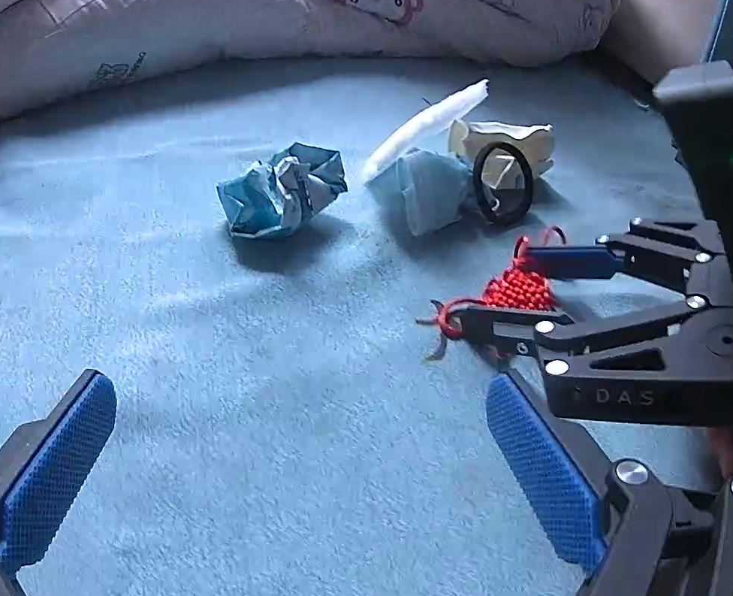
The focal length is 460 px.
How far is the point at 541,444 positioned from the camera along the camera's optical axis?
0.090 meters

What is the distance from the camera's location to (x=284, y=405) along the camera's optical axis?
0.173 m

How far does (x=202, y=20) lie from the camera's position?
0.341m

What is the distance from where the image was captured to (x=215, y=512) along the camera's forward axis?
5.44 inches

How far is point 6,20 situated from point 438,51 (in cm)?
47.3

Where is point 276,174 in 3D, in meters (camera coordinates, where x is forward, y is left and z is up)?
(0.215, 0.043, 0.059)

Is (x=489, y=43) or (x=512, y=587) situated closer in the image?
(x=512, y=587)

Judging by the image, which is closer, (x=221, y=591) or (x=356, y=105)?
(x=221, y=591)

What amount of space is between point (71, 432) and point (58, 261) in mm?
159

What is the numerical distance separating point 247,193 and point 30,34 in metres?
0.262

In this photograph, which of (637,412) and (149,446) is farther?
(149,446)

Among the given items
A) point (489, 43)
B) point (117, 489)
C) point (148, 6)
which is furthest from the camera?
point (489, 43)

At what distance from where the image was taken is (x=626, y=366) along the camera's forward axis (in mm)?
133

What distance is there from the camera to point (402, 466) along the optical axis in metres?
0.163

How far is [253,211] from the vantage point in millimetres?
219

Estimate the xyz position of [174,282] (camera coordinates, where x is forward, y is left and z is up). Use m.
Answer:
(0.205, 0.090, 0.006)

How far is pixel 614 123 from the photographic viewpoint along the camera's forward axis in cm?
48.2

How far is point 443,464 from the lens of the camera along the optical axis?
16.6 cm

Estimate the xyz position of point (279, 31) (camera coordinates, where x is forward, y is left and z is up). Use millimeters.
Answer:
(394, 79, 260)

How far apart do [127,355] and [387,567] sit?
13.0cm

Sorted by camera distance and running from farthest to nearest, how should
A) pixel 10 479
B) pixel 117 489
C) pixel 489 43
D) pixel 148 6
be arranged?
1. pixel 489 43
2. pixel 148 6
3. pixel 117 489
4. pixel 10 479

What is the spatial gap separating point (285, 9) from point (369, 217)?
0.881 feet

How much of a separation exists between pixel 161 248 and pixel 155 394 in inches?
3.45
